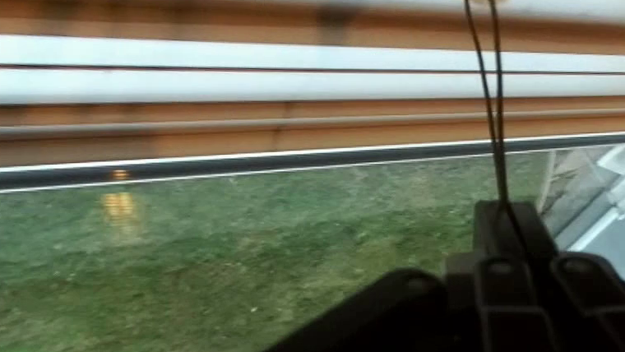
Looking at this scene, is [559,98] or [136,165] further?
[559,98]

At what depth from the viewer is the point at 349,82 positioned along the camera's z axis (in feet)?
1.17

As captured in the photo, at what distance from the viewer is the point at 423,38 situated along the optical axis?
35.1cm

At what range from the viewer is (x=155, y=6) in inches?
11.79

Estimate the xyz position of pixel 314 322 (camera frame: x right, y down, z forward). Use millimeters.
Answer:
(1, 26, 110)

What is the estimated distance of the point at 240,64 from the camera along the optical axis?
1.059 feet

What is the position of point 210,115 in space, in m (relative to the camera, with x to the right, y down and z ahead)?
(-0.055, -0.033, 0.340)

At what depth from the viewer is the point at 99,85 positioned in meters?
0.31

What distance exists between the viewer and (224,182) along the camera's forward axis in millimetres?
370

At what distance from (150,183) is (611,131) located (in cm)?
34.0

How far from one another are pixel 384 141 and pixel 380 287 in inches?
10.56

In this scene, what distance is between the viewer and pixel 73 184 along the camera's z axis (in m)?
0.33

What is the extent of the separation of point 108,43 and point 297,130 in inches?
4.50

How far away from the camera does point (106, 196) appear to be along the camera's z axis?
13.69 inches

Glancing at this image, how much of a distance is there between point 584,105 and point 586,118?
0.043 feet

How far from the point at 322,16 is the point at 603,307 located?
258 millimetres

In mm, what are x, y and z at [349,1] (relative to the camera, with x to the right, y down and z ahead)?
(21, -95, 327)

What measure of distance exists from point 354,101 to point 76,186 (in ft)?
0.52

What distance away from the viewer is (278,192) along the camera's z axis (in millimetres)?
391

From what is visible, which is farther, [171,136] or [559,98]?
[559,98]
